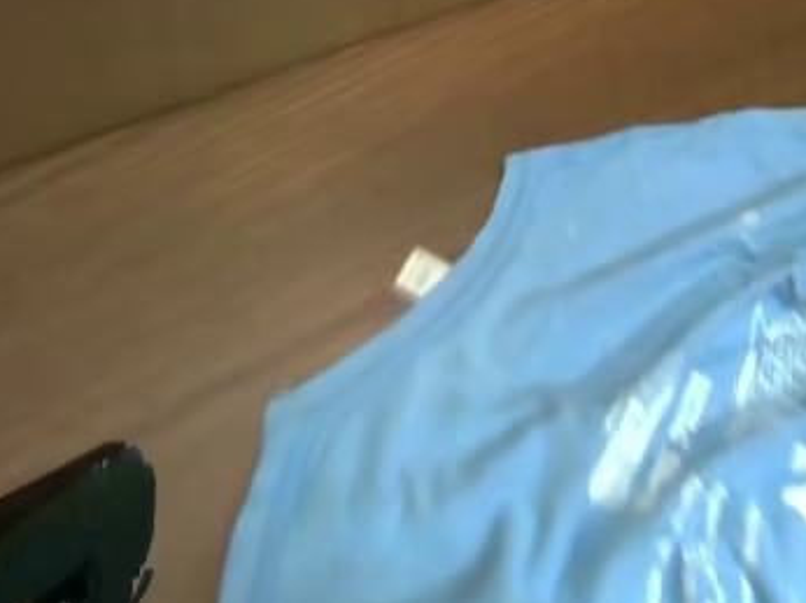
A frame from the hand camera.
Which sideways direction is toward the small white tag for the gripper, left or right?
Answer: Left
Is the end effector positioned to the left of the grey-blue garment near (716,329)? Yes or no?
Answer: Yes
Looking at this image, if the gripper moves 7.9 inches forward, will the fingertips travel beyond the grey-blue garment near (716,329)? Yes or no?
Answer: No
